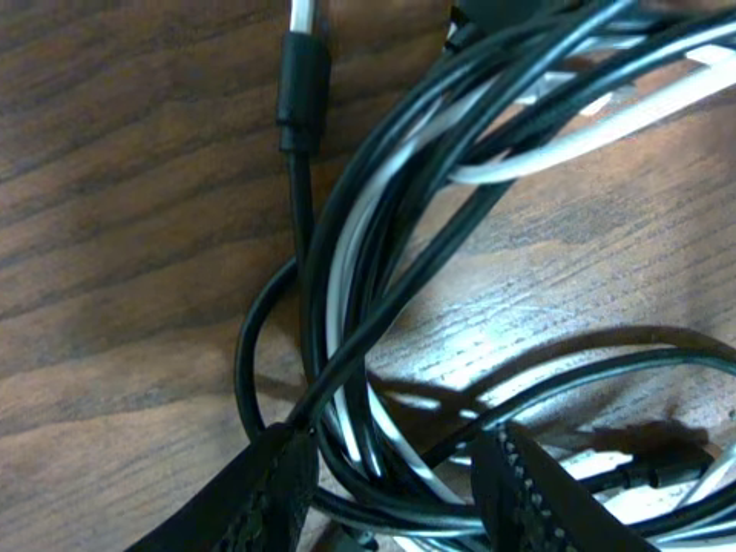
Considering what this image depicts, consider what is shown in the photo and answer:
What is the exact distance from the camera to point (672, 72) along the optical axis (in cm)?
10.9

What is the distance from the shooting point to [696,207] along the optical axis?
0.12 metres

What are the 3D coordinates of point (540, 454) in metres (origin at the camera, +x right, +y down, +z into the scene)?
(0.027, 0.028, 0.078)

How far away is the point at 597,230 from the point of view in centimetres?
12.1

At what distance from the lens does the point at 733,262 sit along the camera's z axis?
0.407ft

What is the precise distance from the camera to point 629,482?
12.9cm

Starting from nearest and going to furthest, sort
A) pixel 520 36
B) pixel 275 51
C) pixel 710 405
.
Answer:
1. pixel 520 36
2. pixel 275 51
3. pixel 710 405

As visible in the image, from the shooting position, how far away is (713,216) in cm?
12.2

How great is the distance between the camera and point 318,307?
0.10m

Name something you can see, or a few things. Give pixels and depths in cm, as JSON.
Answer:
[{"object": "black plug", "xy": [298, 92], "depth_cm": 10.2}]

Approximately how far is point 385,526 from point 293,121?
9.1cm

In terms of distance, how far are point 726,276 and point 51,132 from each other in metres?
0.17

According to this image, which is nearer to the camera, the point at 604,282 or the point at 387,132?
the point at 387,132

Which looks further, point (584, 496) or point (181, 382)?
point (181, 382)

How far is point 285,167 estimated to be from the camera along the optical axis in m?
0.12

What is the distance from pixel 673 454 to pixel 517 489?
0.08 meters

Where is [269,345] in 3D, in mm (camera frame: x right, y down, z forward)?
(-24, 17, 124)

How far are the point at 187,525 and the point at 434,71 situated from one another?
8.1 centimetres
